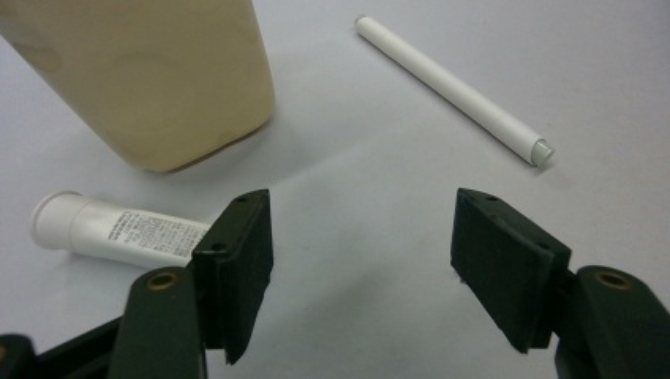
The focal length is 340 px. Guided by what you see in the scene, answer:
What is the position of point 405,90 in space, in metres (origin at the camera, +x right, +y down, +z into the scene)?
(0.042, -0.058, 0.201)

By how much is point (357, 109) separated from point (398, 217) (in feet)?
0.237

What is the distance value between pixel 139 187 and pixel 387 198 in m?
0.127

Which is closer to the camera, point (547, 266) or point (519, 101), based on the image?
point (547, 266)

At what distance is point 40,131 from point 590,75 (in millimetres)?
328

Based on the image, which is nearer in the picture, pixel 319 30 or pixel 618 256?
pixel 618 256

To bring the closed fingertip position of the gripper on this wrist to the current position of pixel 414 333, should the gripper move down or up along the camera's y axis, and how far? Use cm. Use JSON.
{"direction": "down", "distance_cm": 4.6}

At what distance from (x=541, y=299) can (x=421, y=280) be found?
71mm

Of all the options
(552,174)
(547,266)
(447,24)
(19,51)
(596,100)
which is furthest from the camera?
(447,24)

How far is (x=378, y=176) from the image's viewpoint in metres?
0.169

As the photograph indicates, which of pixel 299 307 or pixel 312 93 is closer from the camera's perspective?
pixel 299 307

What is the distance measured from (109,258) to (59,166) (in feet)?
0.284

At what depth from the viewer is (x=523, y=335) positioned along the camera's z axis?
0.240 ft

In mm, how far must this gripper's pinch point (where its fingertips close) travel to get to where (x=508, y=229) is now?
47

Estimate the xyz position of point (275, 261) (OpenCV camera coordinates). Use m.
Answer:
(-0.025, 0.031, 0.148)

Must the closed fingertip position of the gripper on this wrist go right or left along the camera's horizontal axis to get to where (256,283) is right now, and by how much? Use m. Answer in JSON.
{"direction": "left", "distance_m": 0.029}

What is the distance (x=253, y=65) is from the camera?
0.509 ft

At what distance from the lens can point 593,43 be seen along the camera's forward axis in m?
0.213

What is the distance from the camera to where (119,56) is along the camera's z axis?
0.391 feet

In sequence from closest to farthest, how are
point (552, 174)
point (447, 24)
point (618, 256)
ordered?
point (618, 256), point (552, 174), point (447, 24)

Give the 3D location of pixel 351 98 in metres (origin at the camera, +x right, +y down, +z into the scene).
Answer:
(0.010, -0.053, 0.201)

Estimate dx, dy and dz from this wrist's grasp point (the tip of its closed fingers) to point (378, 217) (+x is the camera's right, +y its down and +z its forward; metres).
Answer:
(0.010, 0.005, 0.043)

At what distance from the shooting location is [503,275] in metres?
0.078

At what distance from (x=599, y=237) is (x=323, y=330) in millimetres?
121

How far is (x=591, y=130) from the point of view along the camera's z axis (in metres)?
0.175

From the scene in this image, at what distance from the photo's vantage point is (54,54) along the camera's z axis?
0.367 feet

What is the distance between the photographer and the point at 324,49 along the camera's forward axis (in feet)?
0.753
